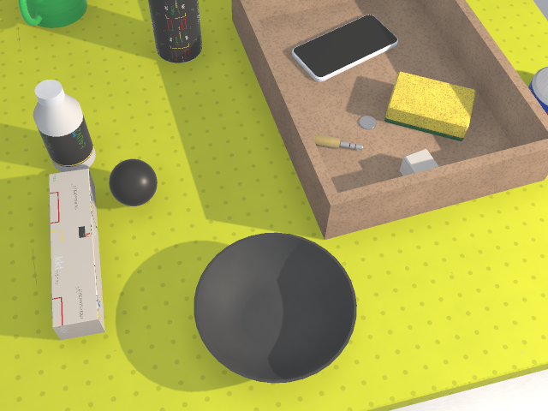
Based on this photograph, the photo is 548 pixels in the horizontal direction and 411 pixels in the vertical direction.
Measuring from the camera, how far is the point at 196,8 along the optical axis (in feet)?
2.852

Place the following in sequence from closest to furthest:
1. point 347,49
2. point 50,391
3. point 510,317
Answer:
1. point 50,391
2. point 510,317
3. point 347,49

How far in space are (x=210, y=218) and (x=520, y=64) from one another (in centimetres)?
51.1

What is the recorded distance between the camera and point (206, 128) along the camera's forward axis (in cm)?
86.4

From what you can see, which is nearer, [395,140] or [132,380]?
[132,380]

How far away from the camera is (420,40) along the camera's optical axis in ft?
3.157

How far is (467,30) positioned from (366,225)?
32.6 cm

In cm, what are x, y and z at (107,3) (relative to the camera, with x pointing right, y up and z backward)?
(-25.4, 30.8, -99.3)

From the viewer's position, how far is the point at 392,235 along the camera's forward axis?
78.2 centimetres

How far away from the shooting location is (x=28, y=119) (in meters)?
0.865

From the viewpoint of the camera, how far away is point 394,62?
0.936m

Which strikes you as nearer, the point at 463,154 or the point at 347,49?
the point at 463,154

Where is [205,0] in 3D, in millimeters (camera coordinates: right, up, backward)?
(-106, 316, -1003)

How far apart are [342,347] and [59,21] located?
63.7 centimetres

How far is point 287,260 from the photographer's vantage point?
0.738 m

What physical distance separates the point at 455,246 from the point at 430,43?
342 millimetres

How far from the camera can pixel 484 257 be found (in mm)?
768
